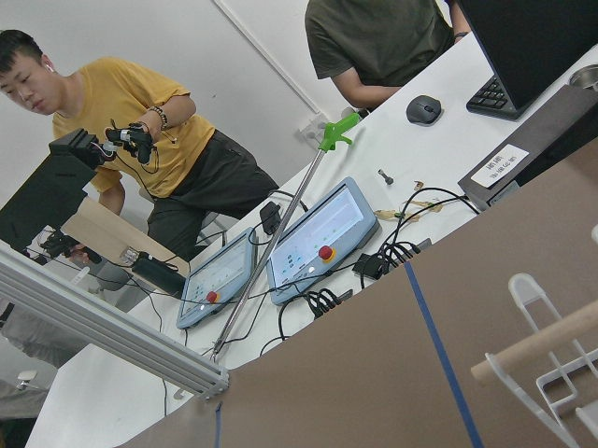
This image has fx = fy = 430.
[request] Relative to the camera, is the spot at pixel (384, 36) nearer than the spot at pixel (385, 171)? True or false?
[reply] false
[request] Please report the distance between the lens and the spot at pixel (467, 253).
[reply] 0.57 m
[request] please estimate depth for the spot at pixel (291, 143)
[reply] 2.59 m
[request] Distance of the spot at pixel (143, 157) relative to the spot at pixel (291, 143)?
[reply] 1.37 m
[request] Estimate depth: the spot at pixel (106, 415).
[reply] 1.25 m
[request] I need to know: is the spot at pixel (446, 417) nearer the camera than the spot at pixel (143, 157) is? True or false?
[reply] true
